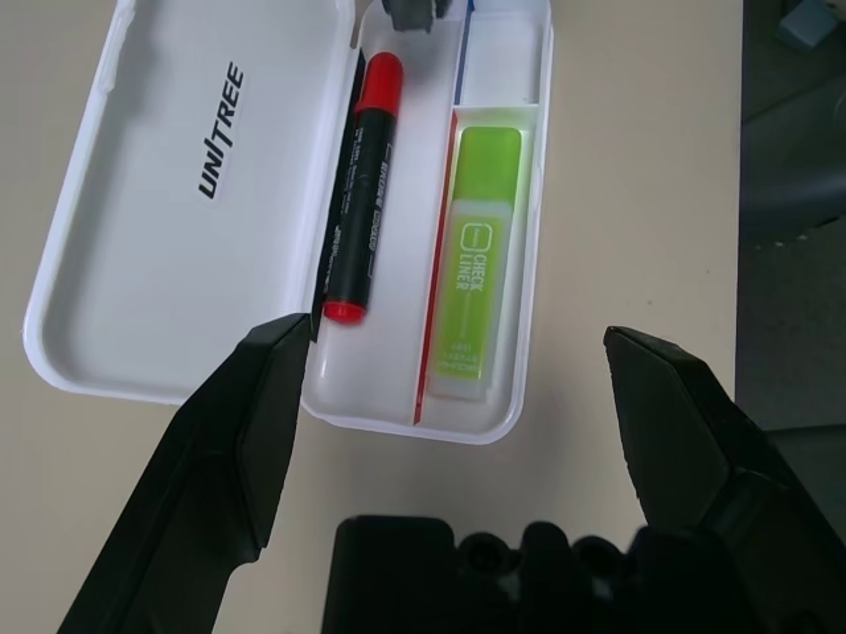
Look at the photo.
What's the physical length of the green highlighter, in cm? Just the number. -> 11.4
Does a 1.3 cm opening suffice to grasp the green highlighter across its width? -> no
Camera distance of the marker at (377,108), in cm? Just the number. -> 22.6
